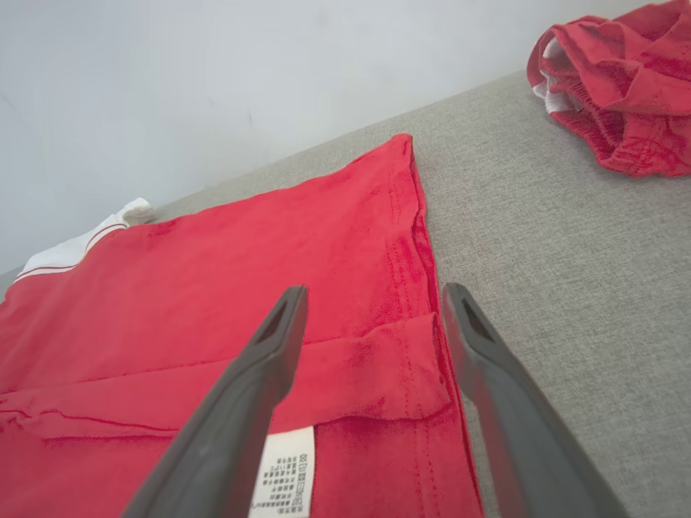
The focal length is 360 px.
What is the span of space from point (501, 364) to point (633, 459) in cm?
7.7

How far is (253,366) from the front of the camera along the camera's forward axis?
82 millimetres

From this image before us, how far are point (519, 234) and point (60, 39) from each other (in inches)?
21.47

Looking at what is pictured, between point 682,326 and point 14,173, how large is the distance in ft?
2.491

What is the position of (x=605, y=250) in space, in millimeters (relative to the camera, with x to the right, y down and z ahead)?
(118, -4, 148)

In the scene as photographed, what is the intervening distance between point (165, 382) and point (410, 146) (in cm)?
20.2

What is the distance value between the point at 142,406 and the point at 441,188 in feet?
0.680

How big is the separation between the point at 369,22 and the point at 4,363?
46.4 centimetres

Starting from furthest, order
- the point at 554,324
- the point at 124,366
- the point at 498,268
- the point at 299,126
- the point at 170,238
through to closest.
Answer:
the point at 299,126 > the point at 170,238 > the point at 124,366 > the point at 498,268 > the point at 554,324

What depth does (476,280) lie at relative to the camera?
0.164 meters

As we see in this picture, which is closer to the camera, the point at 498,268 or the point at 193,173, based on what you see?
the point at 498,268

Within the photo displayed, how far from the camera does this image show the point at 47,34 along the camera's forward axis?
1.434 ft

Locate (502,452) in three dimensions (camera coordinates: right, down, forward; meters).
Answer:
(0.029, 0.037, 0.061)

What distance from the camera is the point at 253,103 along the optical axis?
1.586ft

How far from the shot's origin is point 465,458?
11.3cm

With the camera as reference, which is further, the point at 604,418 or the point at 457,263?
the point at 457,263

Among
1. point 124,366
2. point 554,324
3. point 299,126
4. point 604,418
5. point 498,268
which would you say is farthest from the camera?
point 299,126

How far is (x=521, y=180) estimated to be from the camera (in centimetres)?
19.9

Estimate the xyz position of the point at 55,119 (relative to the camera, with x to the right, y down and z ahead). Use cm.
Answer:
(-37.4, -18.0, 50.1)

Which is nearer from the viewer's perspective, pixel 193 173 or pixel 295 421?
pixel 295 421

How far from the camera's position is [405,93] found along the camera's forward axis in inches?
18.31

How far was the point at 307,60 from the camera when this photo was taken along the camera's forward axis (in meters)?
0.447

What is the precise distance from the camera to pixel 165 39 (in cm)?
43.9
